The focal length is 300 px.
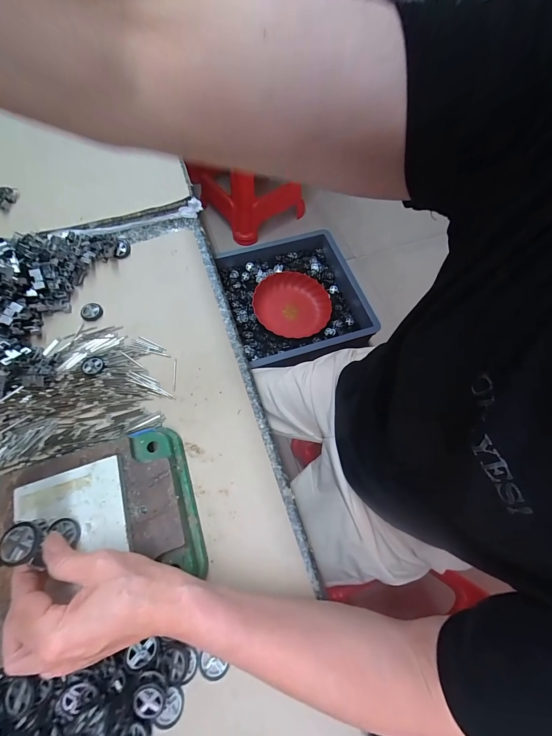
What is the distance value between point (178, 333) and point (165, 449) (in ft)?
0.523

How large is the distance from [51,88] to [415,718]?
0.420 meters

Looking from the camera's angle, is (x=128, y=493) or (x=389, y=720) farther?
(x=128, y=493)

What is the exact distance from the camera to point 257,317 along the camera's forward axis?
2.949ft

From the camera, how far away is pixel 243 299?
37.00 inches

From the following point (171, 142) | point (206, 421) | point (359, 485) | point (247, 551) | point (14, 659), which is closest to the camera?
point (171, 142)

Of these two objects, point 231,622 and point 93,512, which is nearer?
point 231,622

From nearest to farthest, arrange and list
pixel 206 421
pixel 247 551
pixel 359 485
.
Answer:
1. pixel 247 551
2. pixel 206 421
3. pixel 359 485

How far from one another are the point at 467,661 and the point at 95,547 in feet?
0.995

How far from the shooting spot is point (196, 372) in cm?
38.8

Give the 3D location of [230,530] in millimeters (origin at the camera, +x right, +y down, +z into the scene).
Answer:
(-47, 171, 316)

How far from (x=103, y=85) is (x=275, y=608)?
1.133 feet

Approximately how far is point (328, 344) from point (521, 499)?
654 millimetres

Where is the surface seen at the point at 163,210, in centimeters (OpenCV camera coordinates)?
(-18.1, -25.3, 48.4)

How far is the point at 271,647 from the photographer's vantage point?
22.4 centimetres

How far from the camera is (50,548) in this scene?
23.7cm

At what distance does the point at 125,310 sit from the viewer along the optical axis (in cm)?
42.6

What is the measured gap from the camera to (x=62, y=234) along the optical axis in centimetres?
45.6

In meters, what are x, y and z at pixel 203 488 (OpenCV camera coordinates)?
(-0.080, 0.133, 0.331)

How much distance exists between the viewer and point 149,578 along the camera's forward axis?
0.227m

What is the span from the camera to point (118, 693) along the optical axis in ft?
0.828

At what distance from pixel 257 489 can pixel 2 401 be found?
0.319 meters

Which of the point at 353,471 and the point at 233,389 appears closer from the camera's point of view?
the point at 233,389
